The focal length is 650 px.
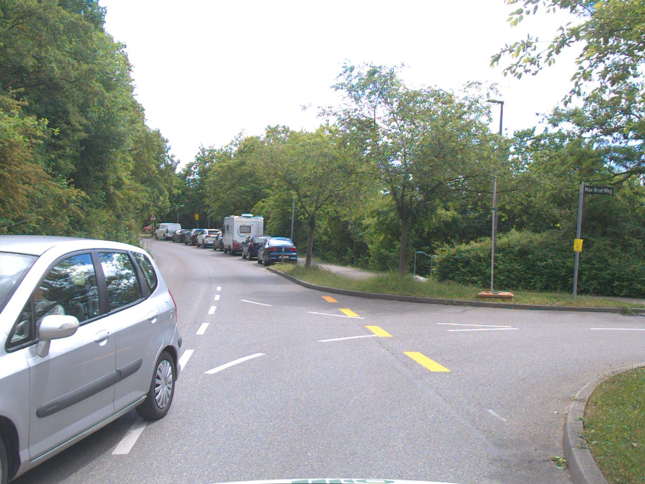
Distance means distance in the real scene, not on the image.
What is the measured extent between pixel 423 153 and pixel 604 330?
6.39 m

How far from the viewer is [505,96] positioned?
713 inches

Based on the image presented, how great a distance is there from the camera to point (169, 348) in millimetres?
5557

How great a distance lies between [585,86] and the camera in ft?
18.0

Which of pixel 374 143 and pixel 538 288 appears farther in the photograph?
pixel 538 288

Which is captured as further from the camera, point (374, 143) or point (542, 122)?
point (542, 122)

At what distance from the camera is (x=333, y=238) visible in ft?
144

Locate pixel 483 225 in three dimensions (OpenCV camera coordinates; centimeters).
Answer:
(696, -66, 2826)

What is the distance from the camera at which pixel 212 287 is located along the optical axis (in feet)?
66.5

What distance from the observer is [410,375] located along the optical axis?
25.1ft

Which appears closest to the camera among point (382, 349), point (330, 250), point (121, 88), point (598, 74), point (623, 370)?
point (598, 74)

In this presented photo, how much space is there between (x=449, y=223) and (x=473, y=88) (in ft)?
33.7

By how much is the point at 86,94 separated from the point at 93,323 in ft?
46.7

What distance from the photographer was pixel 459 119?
1915cm

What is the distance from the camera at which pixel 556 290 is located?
58.4ft

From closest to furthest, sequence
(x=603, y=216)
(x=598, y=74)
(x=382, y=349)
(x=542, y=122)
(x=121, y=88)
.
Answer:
(x=598, y=74)
(x=382, y=349)
(x=603, y=216)
(x=121, y=88)
(x=542, y=122)

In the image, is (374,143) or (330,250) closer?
(374,143)

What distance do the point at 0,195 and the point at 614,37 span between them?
1227cm

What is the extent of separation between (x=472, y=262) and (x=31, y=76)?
14546mm

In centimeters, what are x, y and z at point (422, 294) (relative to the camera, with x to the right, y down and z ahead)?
(264, 132, 1730)

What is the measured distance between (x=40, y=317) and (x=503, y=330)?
31.2 feet

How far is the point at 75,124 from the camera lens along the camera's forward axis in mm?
18665

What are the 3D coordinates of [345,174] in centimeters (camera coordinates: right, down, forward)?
(71, -201, 2041)
